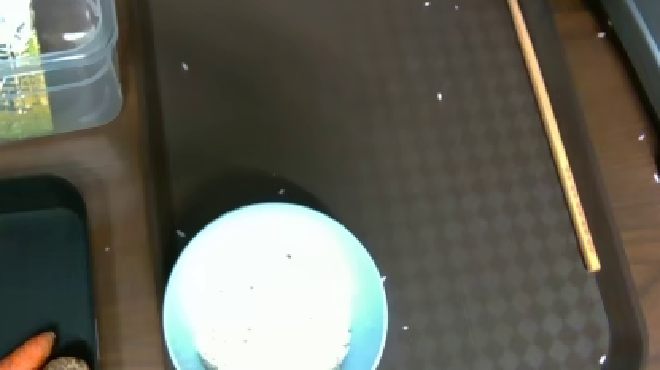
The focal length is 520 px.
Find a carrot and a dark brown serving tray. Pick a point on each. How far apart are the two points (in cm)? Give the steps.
Carrot: at (18, 367), depth ≈ 28.1 cm
Dark brown serving tray: at (342, 97), depth ≈ 35.6 cm
Offset across the image ≈ 25.2 cm
Depth offset = 35.6 - 28.1 = 7.5 cm
Total distance = √(offset across the image² + depth offset²) = √(25.2² + 7.5²) = 26.3 cm
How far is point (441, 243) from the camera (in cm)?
33.8
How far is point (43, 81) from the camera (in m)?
0.27
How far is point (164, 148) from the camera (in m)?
0.34
